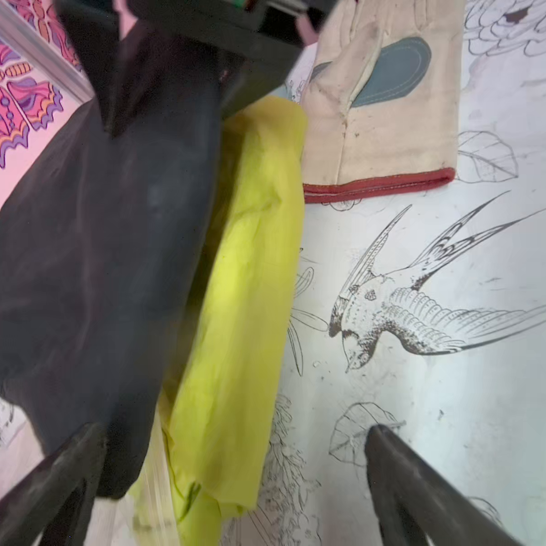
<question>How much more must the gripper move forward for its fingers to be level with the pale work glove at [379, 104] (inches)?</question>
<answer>about 9.2 in</answer>
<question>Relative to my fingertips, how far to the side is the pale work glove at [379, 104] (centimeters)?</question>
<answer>right: 12.5 cm</answer>
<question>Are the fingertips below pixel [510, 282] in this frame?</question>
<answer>yes</answer>
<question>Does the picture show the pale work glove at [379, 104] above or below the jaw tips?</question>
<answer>above</answer>
